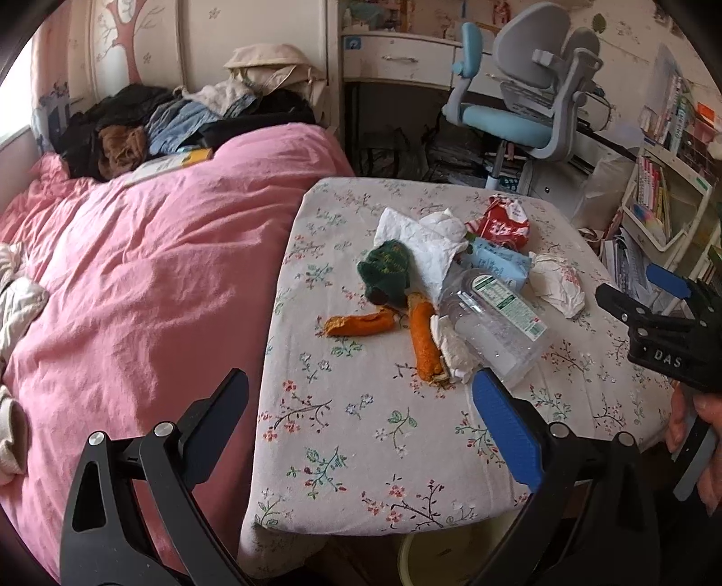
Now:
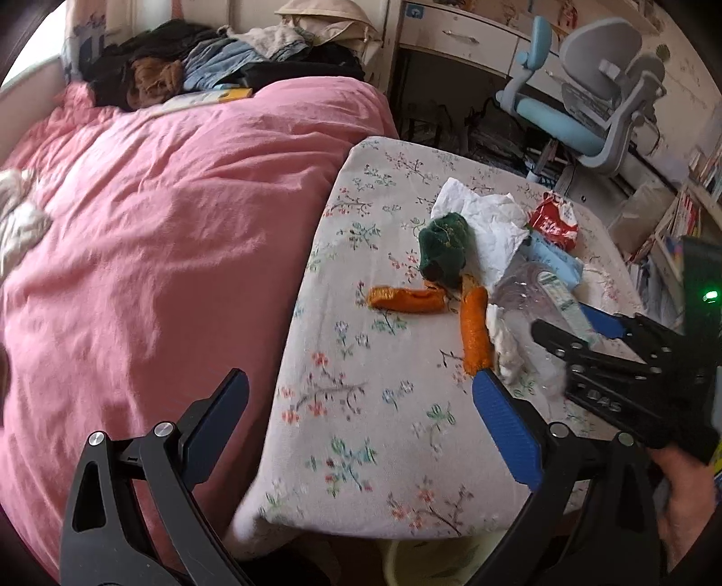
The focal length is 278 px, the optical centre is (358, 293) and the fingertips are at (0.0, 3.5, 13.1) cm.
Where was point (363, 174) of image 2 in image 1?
[315, 218]
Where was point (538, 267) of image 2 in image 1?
[477, 273]
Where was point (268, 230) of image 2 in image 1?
[237, 284]
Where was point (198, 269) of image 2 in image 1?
[182, 325]
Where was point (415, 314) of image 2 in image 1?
[369, 336]
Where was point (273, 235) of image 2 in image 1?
[241, 288]
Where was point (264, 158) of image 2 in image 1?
[226, 219]
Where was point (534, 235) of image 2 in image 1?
[477, 242]
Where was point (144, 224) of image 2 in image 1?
[132, 292]
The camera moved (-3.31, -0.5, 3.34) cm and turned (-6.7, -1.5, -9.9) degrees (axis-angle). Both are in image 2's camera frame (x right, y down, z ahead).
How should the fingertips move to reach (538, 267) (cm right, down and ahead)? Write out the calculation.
Match in image 1: (477, 273)
Lens distortion: too large to triangulate
Depth by eye ≈ 19.2 cm
Right of the camera ≈ 14.6 cm
Down from the camera ≈ -2.1 cm
Offset = (right, down, depth) − fingertips = (14.6, -2.1, 19.2) − (0.0, 3.5, 13.1) = (14.6, -5.6, 6.1) cm
If I closed now, would that point be between the fingertips? no
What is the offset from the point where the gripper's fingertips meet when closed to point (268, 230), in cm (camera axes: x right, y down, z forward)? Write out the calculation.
Match in image 1: (237, 284)
Lens distortion: too large to triangulate
Depth by eye ≈ 24.0 cm
Right of the camera ≈ -8.2 cm
Down from the camera ≈ -5.7 cm
Offset = (right, down, depth) − fingertips = (-8.2, -5.7, 24.0) − (0.0, 3.5, 13.1) = (-8.2, -9.2, 10.9) cm
If I closed now, would that point be between the fingertips? no
